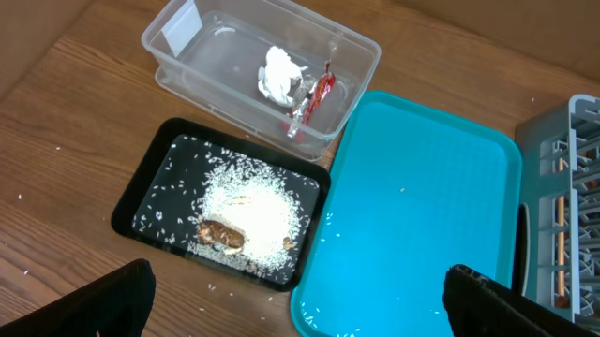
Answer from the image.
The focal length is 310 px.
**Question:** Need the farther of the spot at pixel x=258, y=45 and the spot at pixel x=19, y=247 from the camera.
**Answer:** the spot at pixel x=258, y=45

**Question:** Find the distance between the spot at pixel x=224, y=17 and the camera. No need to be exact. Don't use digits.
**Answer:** fifty-five centimetres

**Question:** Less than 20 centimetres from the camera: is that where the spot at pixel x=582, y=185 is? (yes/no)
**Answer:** no

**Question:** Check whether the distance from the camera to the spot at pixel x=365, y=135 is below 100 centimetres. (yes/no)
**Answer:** yes

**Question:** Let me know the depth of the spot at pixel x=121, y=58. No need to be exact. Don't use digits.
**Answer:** fifty-two centimetres

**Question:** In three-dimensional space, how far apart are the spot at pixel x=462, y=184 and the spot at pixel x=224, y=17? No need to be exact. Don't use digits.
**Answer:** fifty-one centimetres

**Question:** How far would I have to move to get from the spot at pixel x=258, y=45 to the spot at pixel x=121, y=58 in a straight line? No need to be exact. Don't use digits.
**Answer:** twenty-four centimetres

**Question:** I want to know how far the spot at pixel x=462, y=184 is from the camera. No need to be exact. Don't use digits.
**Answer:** fifty centimetres

